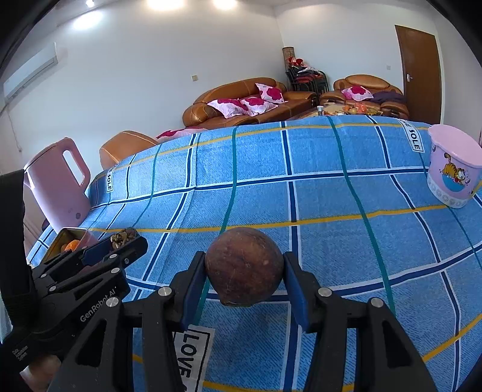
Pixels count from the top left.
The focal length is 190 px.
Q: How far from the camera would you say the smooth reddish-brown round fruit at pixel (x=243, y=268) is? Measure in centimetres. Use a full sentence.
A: The z-distance from the camera to the smooth reddish-brown round fruit at pixel (x=243, y=268) is 9 cm.
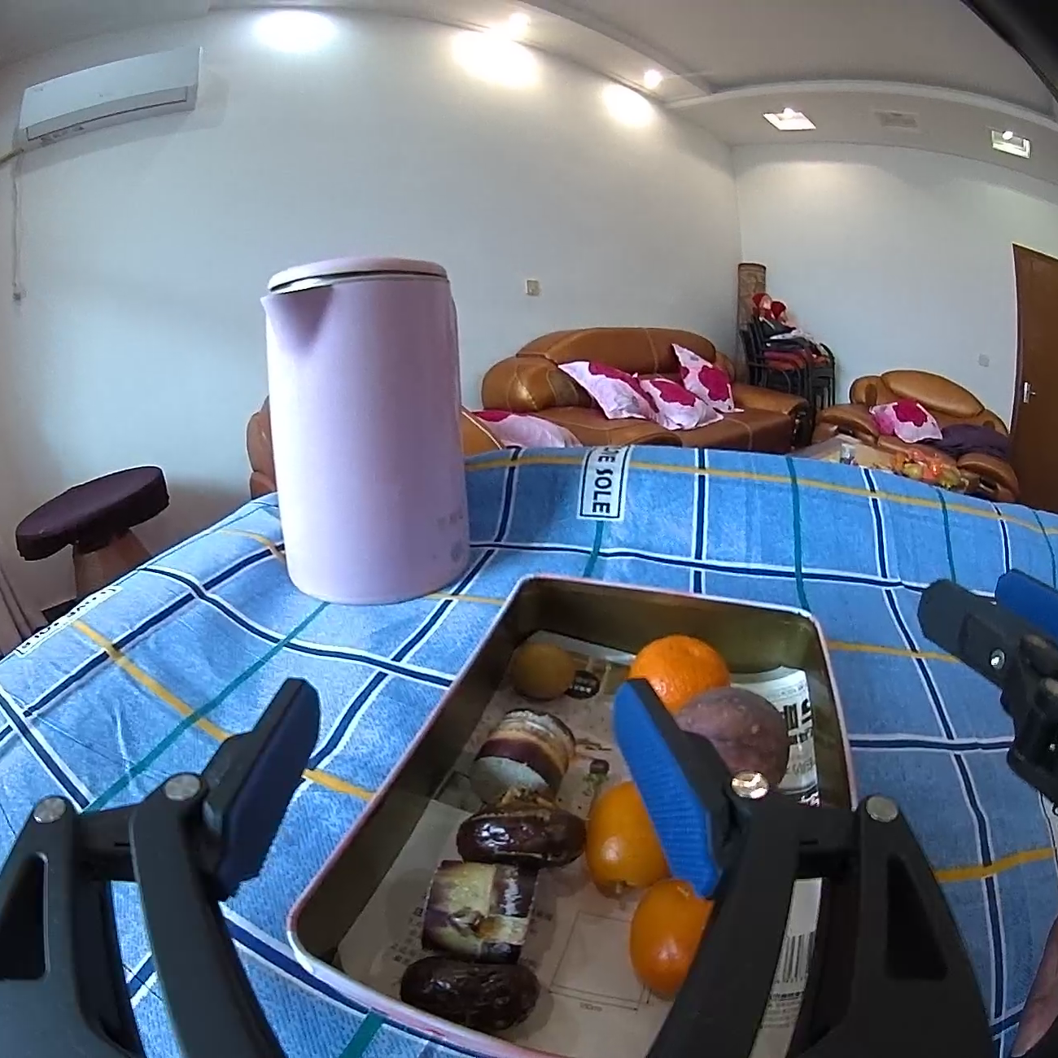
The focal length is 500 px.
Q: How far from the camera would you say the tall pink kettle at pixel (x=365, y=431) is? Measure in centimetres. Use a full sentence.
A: The z-distance from the camera to the tall pink kettle at pixel (x=365, y=431) is 28 cm.
